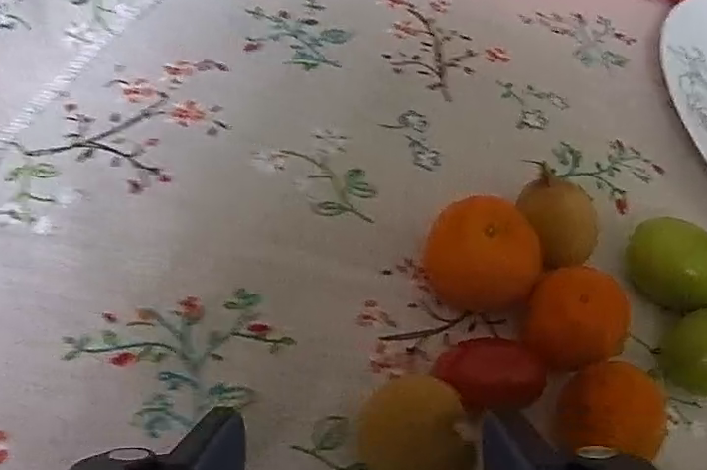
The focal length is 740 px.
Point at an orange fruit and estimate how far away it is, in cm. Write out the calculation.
Position in the image: (481, 249)
Edges: (454, 202), (507, 308)
Apparent span = √((507 − 454)² + (308 − 202)²) = 119 px
Actual span ≈ 3.3 cm
Distance = focal length × actual span ÷ apparent span = 740 × 3.3 ÷ 119 = 20.5 cm
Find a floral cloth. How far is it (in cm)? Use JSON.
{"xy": [139, 177], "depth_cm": 21.6}
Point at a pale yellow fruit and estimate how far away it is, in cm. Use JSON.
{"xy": [558, 208], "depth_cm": 21.6}
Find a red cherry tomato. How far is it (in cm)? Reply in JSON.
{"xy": [487, 370], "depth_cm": 18.7}
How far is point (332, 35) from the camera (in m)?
0.27
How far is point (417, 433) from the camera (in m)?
0.17
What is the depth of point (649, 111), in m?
0.29
